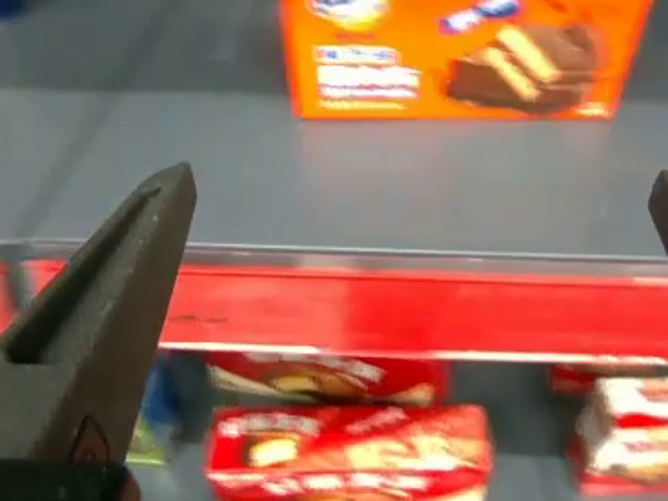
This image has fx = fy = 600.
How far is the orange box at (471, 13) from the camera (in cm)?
28.0
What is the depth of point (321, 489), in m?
0.487
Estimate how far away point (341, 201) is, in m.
0.276
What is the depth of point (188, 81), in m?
0.351
